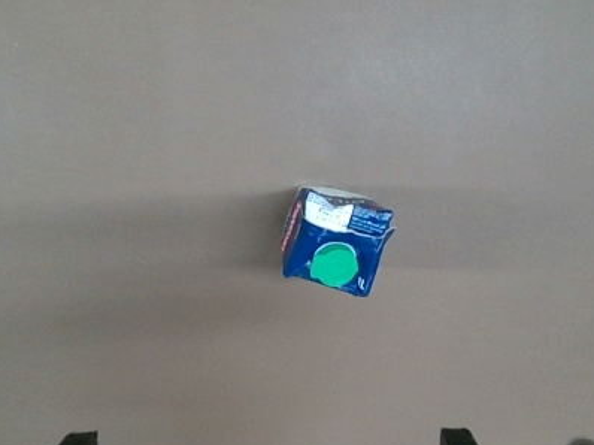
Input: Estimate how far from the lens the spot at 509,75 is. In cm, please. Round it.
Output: 58 centimeters
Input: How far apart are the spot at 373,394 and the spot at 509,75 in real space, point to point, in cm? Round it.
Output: 37 centimeters
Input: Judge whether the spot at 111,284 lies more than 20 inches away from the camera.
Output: yes
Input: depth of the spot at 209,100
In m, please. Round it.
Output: 0.60 meters
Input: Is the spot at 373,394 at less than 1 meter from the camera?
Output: yes
